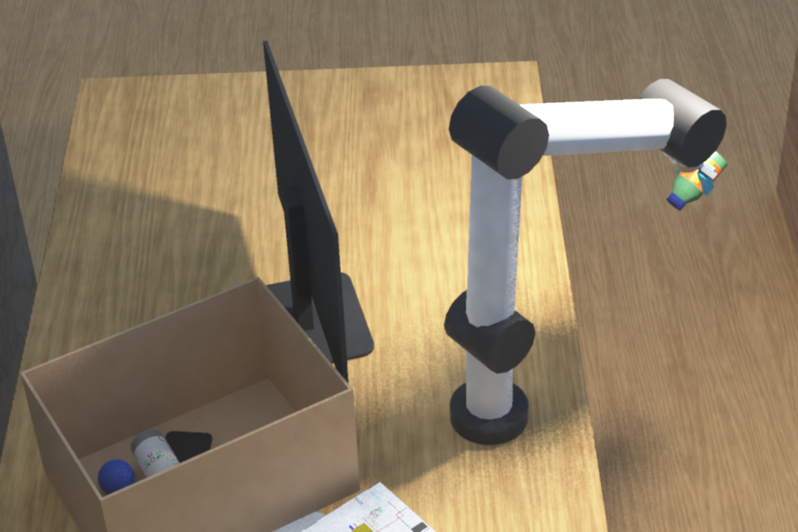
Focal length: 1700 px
### Pixel (519, 23) closer than 3.7 m to the lens?
Nope.

### what depth is pixel (460, 527) at
Use metres.
2.56

### Tell me: the monitor @ (312, 243) or pixel (629, 157), which is nearer the camera?
monitor @ (312, 243)

### How far away from the viewer does the ball @ (115, 475) sit? Use metres.
2.59

### Which is at less depth: pixel (306, 391) or pixel (12, 376)?
pixel (306, 391)

### Is pixel (480, 422) farther from the camera than pixel (724, 528), or is it the other way around?
pixel (724, 528)

